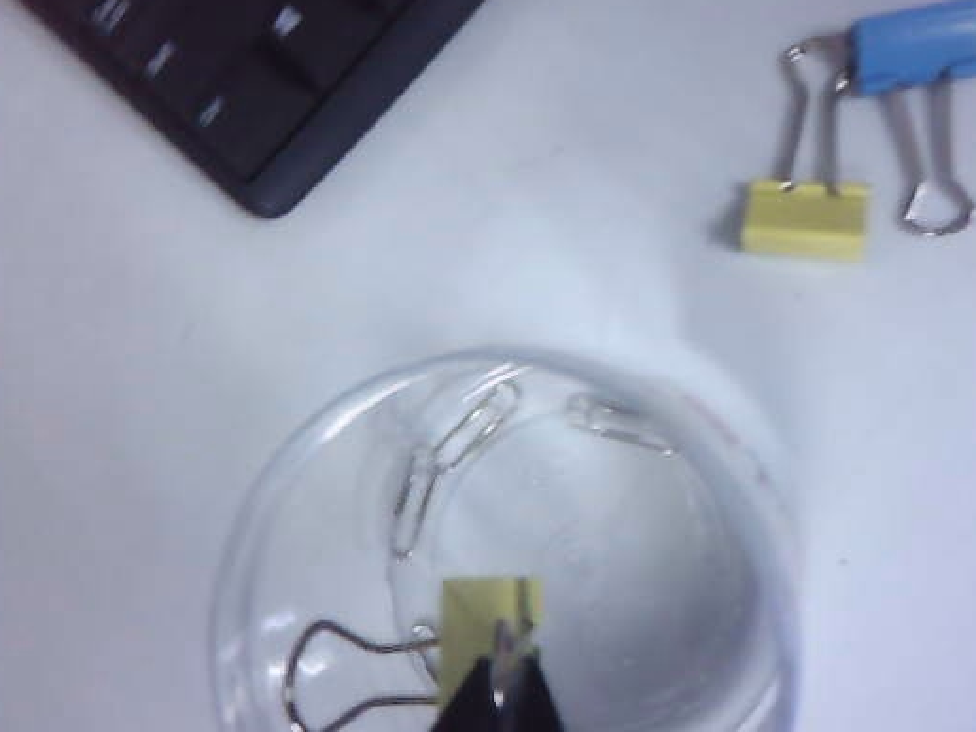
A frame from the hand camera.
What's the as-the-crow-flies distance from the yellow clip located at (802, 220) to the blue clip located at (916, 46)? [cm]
4.3 centimetres

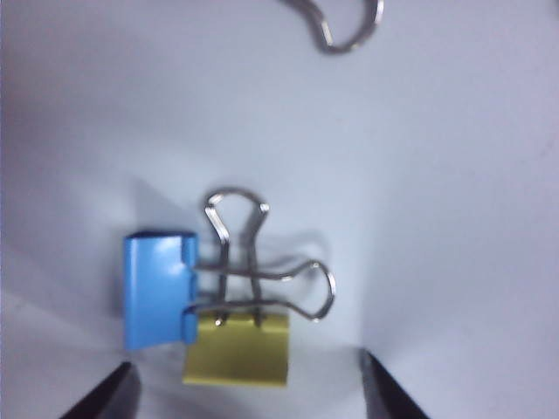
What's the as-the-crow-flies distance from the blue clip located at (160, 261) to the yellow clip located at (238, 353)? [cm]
2.9 centimetres

